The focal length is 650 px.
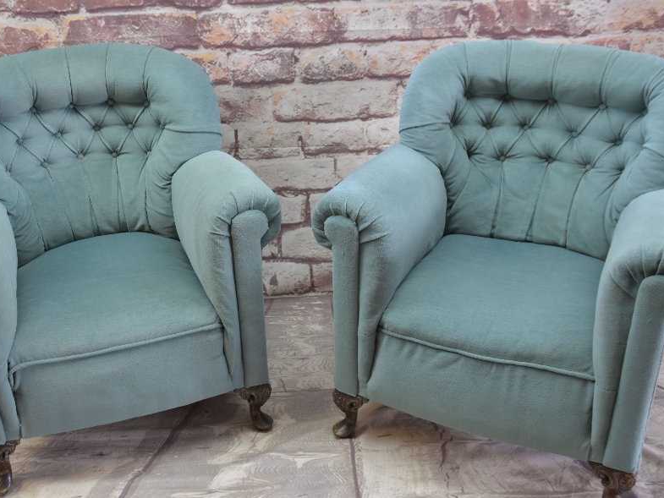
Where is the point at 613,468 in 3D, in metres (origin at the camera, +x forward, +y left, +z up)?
(1.31, -0.56, -0.44)

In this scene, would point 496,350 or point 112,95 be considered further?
point 112,95

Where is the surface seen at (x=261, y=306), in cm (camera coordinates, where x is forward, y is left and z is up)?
(153, 17, -14)

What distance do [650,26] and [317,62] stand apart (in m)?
1.07

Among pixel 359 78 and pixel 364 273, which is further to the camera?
pixel 359 78

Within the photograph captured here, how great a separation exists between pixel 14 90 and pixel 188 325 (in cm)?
85

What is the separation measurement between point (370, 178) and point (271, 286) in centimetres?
101

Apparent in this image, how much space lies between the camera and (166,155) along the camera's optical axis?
183 cm

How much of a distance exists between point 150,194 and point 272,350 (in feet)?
2.04

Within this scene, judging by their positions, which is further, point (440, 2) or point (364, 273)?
point (440, 2)

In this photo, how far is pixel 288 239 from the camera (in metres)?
2.34

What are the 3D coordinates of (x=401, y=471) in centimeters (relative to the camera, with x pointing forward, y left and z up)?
(150, -16, -51)

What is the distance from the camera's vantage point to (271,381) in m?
1.88

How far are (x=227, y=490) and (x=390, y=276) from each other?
600mm

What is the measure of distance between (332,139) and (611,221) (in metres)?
0.96

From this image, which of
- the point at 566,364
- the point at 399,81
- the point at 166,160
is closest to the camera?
the point at 566,364

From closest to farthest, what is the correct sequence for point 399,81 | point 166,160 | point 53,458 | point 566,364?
point 566,364 < point 53,458 < point 166,160 < point 399,81

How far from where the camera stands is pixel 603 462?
4.31 feet

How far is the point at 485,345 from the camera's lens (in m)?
1.34

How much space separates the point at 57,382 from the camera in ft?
4.51

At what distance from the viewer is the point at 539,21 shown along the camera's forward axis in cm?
210

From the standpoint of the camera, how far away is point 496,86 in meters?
1.81

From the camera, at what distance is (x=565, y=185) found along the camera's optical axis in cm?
177
